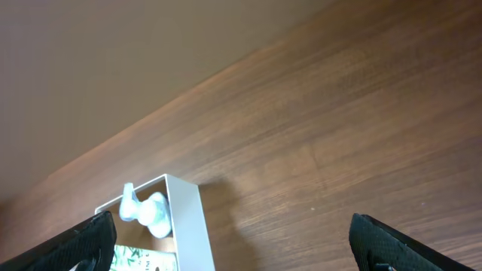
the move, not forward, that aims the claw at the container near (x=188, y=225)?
left 9.1 cm, then down 25.5 cm
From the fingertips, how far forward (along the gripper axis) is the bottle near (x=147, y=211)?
23.6 cm
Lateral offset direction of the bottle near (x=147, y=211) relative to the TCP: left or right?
left
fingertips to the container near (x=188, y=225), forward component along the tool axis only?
25.4 cm
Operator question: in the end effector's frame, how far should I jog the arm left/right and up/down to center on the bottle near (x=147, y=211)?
left 15.1 cm, then down 20.7 cm
